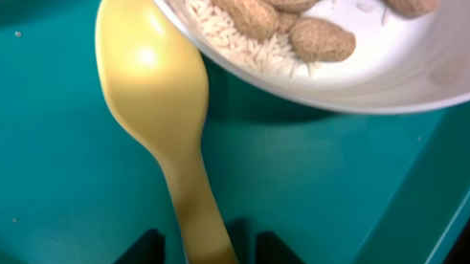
1. Along the approach vector, what's the offset from the TCP to the teal serving tray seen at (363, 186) in cm?
roughly 2.4 centimeters
2. How far sideways must you move the gripper to be aligned with the pale yellow plastic spoon in cm?
left by 1.8 centimeters
3. sideways offset the teal serving tray vs gripper
Report lengths in cm.
right by 5.7 centimeters
4. image from the wrist: is it up or down to get on the pale yellow plastic spoon
up
5. Camera-to-pale yellow plastic spoon range in cm?
roughly 10.0 centimeters
